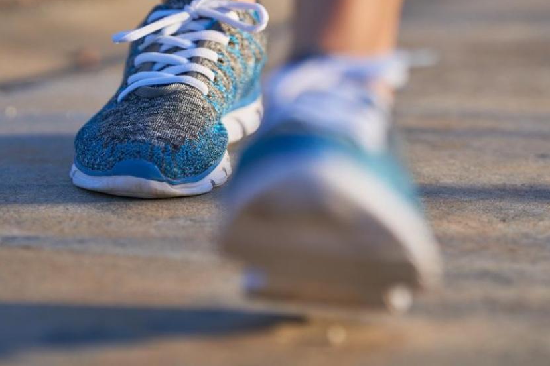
> Is the width of the blue knit sneaker at <331, 193> above 0.2 m?
(a) No
(b) Yes
a
> Give me the depth of the blue knit sneaker at <331, 193>.
(a) 0.21 m
(b) 0.39 m
(c) 0.72 m
c
> What's the camera's distance to the white rubber midsole at <326, 222>?
(a) 0.10 m
(b) 0.37 m
(c) 0.72 m
(d) 0.19 m
c
